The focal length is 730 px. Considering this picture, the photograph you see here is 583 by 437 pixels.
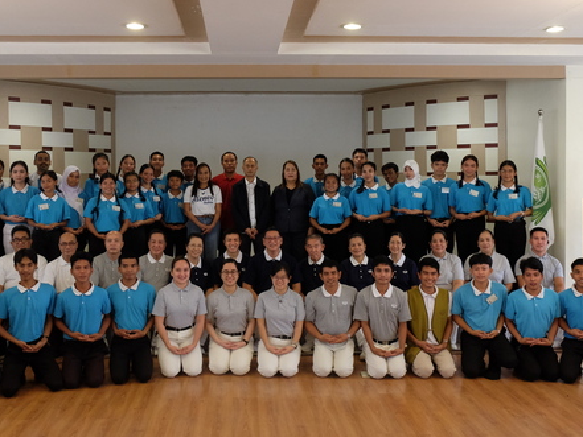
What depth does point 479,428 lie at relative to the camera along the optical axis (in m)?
4.87

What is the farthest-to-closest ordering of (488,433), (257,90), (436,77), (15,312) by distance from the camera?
(257,90), (436,77), (15,312), (488,433)

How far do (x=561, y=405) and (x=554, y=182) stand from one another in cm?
333

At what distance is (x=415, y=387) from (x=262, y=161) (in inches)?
206

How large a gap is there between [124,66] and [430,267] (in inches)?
145

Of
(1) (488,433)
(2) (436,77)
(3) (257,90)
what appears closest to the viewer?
(1) (488,433)

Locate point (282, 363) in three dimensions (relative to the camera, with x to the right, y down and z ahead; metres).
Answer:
(-0.08, 1.22, 6.14)

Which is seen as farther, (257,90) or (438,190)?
(257,90)

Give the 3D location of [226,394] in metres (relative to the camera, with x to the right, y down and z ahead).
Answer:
(-0.50, 1.35, 5.63)

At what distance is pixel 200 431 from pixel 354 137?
6459 millimetres

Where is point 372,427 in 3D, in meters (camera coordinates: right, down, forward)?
(0.53, 1.38, 4.86)

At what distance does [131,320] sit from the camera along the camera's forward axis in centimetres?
610

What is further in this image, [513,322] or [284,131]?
[284,131]

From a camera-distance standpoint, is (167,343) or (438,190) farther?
(438,190)

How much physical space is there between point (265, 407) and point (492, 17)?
3622mm

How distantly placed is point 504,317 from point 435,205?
1818 mm

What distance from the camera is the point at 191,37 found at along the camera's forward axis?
6.80 meters

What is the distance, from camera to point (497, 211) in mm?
7614

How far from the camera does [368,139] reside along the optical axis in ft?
34.2

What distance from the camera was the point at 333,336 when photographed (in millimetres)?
6181

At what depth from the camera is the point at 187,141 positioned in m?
10.4

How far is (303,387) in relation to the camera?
5820mm

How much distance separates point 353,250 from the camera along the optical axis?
6.67 meters
